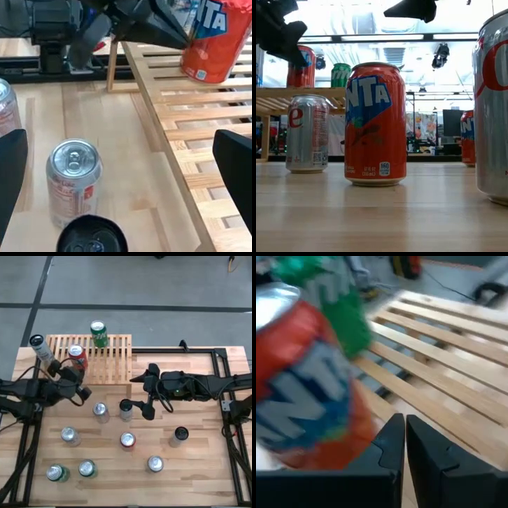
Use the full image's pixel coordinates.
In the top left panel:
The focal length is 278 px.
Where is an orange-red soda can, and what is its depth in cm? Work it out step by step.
Position in the image: (222, 27)
Endpoints: (197, 14), (246, 39)
Size in the image = √((246 - 197)² + (39 - 14)²) = 55 px
Physical size ≈ 6.1 cm
Distance = focal length × physical size / size in the image = 278 × 6.1 / 55 = 30.8 cm
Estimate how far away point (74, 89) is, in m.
0.583
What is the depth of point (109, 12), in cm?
27.2
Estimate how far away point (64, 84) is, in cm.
59.3
